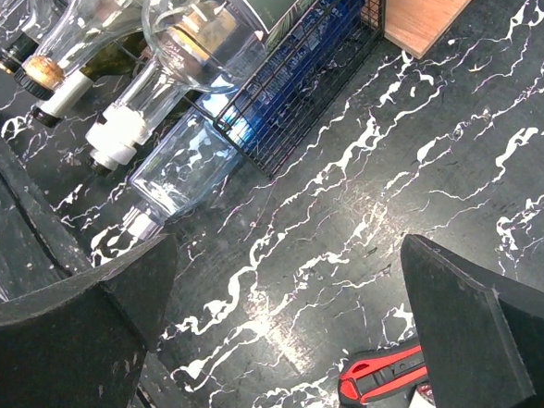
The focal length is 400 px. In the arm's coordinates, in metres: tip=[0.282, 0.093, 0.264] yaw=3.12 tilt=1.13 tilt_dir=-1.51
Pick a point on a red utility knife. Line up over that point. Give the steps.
Red utility knife: at (384, 371)
Going straight down, the gripper lands at: (334, 272)
Offset right in the image ~ 0.042 m
Offset up in the image ~ -0.086 m
Image right, in the arm's axes = (cos(yaw), sin(yaw)) = (cos(3.12), sin(3.12)) = (-1.000, 0.022)
Image up, in the arm's axes = (-sin(yaw), cos(yaw)) = (-0.022, -1.000)
Move = offset right * image right + offset up * image up = 0.042 * (-1.000, 0.022) + (-0.086) * (-0.022, -1.000) = (-0.040, 0.087) m
New position = tip + move = (0.282, 0.093) + (-0.040, 0.087) = (0.242, 0.180) m
Distance to move = sqrt((-0.040)**2 + 0.087**2) = 0.096 m
Lined up already (within 0.02 m)? 0.096 >= 0.02, so no
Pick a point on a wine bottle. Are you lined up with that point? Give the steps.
Wine bottle: at (115, 61)
Going straight down, the gripper lands at: (334, 272)
Offset right in the image ~ -0.225 m
Offset up in the image ~ 0.224 m
Image right, in the arm's axes = (cos(yaw), sin(yaw)) = (cos(3.12), sin(3.12)) = (-1.000, 0.022)
Image up, in the arm's axes = (-sin(yaw), cos(yaw)) = (-0.022, -1.000)
Move = offset right * image right + offset up * image up = -0.225 * (-1.000, 0.022) + 0.224 * (-0.022, -1.000) = (0.220, -0.229) m
New position = tip + move = (0.282, 0.093) + (0.220, -0.229) = (0.502, -0.136) m
Distance to move = sqrt(0.220**2 + (-0.229)**2) = 0.318 m
Lined up (within 0.02 m)? 0.318 >= 0.02, so no
